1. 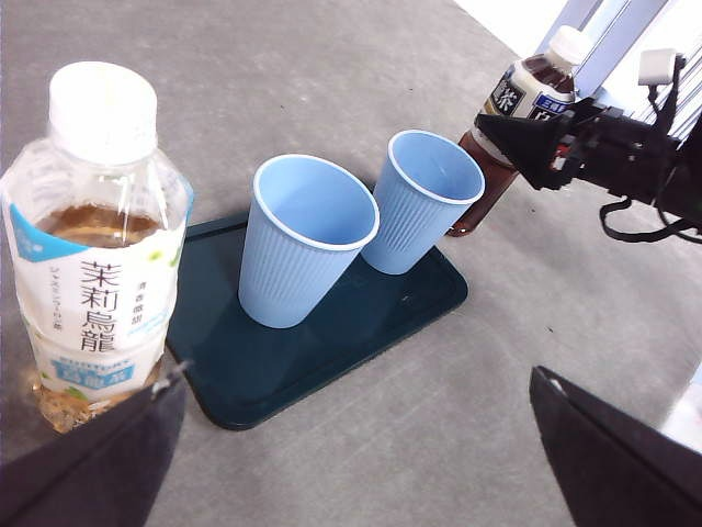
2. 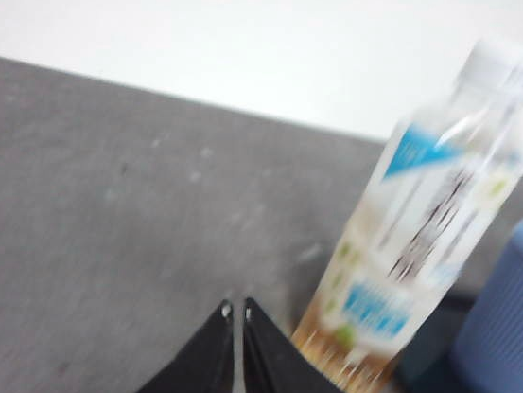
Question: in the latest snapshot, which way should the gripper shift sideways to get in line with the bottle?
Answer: right

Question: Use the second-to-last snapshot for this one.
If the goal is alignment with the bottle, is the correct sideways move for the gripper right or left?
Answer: left

